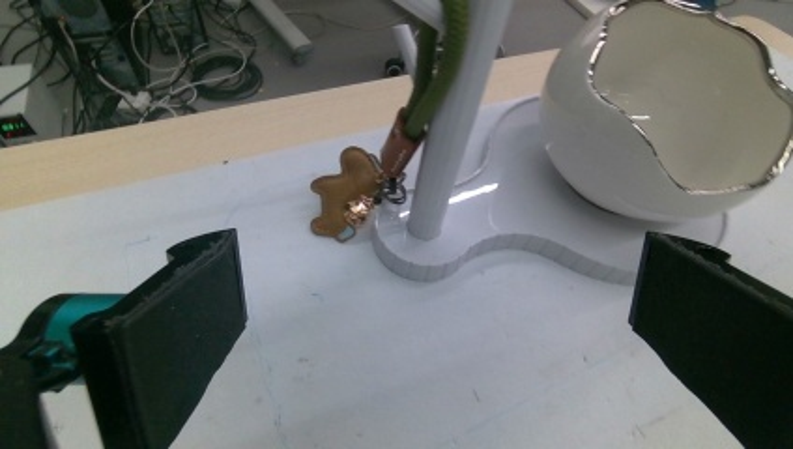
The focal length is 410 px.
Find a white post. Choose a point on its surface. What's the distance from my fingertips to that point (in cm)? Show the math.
Where the fingertips would meet: pixel (431, 251), depth ≈ 11.4 cm
White post: pixel (453, 122), depth ≈ 17.0 cm
Forward = object depth - fingertip depth = 17.0 - 11.4 = 5.6 cm
Right of the fingertips ≈ 1.4 cm
Down from the fingertips ≈ -5.0 cm
Distance = √(forward² + right² + down²) = √(5.6² + 1.4² + (-5.0)²) = 7.6 cm
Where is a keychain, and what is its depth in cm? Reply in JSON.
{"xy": [367, 184], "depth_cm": 24.2}
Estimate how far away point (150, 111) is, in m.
1.201
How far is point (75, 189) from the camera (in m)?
0.266
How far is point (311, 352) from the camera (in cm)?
20.4
